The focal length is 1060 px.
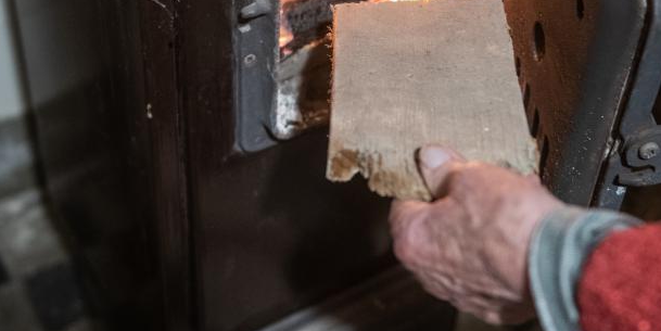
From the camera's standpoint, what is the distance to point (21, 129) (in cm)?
171

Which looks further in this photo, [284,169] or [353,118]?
[284,169]

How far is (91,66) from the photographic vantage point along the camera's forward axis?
44.2 inches

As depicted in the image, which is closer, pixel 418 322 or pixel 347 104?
pixel 347 104

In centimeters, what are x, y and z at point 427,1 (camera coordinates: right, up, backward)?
(8, 14, -91)

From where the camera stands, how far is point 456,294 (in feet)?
2.71

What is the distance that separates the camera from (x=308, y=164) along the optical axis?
112 cm

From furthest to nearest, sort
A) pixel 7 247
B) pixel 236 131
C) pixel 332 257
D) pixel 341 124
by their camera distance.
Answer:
1. pixel 7 247
2. pixel 332 257
3. pixel 236 131
4. pixel 341 124

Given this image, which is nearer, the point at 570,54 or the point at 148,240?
the point at 570,54

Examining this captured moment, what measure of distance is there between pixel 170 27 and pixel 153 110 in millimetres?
103

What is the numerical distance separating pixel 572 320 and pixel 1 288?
1.22 m

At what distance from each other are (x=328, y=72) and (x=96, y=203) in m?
0.42

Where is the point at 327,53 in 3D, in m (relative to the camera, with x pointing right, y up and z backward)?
(0.00, 0.12, -1.08)

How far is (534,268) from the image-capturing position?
729mm

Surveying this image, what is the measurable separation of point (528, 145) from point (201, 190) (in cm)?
39

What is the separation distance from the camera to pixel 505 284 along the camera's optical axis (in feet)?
2.52

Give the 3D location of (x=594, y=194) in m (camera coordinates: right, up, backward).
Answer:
(0.22, -0.03, -0.90)

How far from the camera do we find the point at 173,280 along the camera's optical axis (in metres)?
1.19

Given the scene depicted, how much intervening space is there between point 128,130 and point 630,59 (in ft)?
1.72

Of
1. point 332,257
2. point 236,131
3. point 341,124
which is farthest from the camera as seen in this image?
point 332,257

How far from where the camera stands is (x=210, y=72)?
95 centimetres

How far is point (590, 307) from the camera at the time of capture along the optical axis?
69cm

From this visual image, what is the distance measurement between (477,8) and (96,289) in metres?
0.88
